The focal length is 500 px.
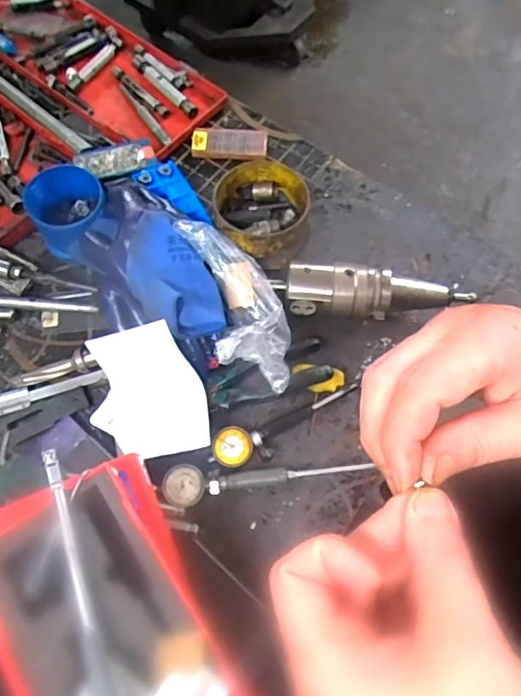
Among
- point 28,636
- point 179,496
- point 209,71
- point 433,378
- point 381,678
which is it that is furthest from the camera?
point 209,71

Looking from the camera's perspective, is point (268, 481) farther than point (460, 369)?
Yes

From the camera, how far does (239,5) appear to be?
1536 millimetres

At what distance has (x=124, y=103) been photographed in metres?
0.678

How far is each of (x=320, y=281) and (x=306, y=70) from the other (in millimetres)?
1426

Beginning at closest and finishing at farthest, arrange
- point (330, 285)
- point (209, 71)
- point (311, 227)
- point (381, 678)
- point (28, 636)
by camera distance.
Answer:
point (381, 678) → point (28, 636) → point (330, 285) → point (311, 227) → point (209, 71)

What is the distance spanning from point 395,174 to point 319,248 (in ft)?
3.486

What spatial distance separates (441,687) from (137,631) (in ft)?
0.888

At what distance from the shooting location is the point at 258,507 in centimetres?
50.9

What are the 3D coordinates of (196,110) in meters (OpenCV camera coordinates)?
(-0.086, -0.315, 0.668)

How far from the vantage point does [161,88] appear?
2.240ft

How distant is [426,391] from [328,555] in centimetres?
8.0

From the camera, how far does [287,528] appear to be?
501 millimetres

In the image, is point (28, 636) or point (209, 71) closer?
point (28, 636)

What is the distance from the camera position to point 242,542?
492 mm

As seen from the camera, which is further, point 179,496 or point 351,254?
point 351,254

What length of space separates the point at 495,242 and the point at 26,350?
51.70 inches

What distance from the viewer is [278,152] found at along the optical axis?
675mm

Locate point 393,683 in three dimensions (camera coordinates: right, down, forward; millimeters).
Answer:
(46, 116, 174)

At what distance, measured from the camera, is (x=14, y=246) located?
23.99 inches

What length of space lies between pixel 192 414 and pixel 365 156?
134.7 cm

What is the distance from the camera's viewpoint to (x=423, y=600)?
0.624ft

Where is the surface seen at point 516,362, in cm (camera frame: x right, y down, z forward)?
(11.3, 0.6, 22.1)
